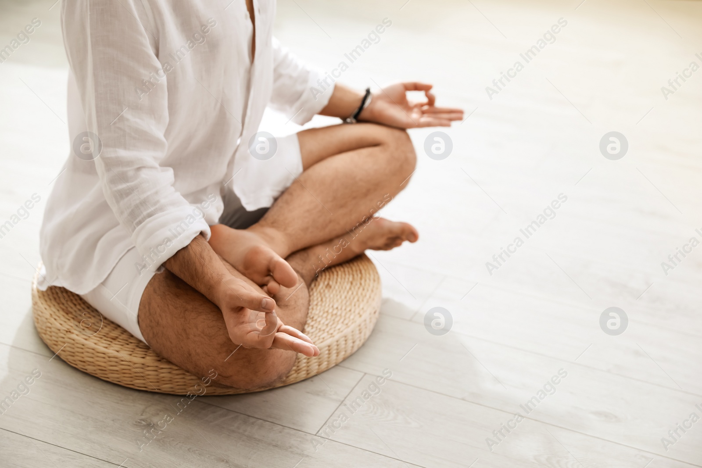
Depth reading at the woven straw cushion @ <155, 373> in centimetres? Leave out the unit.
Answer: 142
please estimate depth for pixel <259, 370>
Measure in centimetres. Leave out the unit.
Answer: 138
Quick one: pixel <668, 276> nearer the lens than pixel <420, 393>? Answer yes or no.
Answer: no
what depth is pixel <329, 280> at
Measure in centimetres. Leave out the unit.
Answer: 160
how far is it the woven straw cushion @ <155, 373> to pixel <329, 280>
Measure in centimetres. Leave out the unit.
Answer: 32
